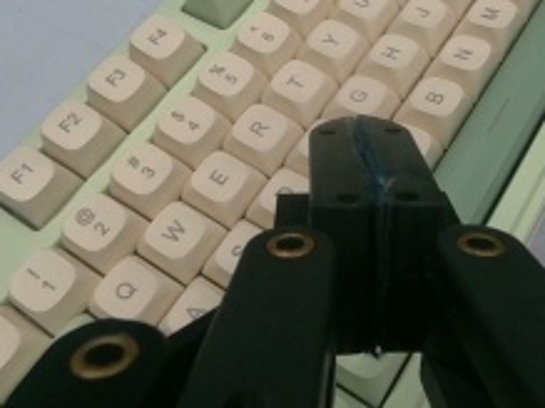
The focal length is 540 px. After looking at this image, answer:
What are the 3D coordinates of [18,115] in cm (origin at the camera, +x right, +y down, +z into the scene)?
(-9.9, -3.5, 22.2)

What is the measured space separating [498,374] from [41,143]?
0.144 m

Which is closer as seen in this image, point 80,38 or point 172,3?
point 172,3

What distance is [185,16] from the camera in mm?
186

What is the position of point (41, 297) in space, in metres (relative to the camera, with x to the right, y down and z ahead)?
(-0.056, 0.023, 0.138)

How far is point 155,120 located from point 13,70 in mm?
106

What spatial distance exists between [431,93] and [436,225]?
80 millimetres

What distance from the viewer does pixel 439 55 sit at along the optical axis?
158 mm

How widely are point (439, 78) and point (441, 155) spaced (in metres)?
0.026

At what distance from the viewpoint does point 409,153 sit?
0.095 meters

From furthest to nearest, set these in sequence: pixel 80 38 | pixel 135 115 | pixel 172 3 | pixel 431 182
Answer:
pixel 80 38 → pixel 172 3 → pixel 135 115 → pixel 431 182

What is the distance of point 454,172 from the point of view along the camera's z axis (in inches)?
5.46

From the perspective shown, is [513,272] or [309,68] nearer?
[513,272]

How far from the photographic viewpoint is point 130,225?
0.478 ft

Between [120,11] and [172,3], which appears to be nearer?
[172,3]

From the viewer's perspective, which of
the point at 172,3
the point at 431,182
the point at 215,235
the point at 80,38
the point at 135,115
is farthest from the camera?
the point at 80,38

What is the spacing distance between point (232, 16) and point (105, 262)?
9.0 cm

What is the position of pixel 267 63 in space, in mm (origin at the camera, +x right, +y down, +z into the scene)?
(-1, -43, 165)

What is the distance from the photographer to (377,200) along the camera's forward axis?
3.27 inches

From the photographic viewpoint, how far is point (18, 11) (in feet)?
0.838

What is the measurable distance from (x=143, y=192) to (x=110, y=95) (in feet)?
0.114

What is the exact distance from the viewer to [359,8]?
0.558ft

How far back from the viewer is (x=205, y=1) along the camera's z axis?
0.584ft
